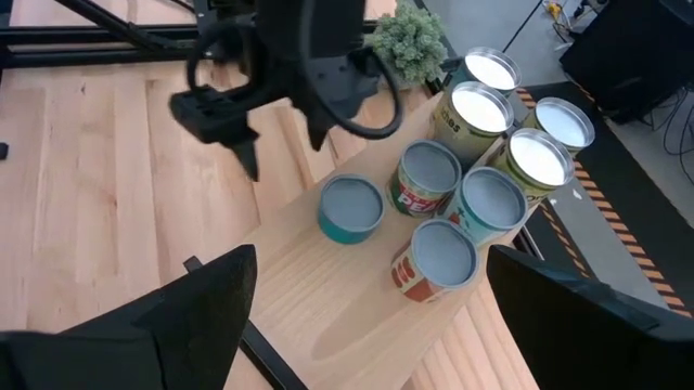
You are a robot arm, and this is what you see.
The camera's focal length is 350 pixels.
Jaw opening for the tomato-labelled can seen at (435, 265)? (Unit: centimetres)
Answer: I'd put it at 5.6 centimetres.
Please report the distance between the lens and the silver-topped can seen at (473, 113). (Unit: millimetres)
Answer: About 350 millimetres.
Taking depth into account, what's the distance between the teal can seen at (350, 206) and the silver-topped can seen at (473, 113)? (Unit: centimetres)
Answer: 15.4 centimetres or so.
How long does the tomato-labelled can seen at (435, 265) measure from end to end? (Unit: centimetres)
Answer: It comes to about 8.0 centimetres.
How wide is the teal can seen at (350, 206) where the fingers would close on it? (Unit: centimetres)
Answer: Close to 6.6 centimetres.
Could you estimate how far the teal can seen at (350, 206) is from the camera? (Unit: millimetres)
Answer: Close to 349 millimetres.
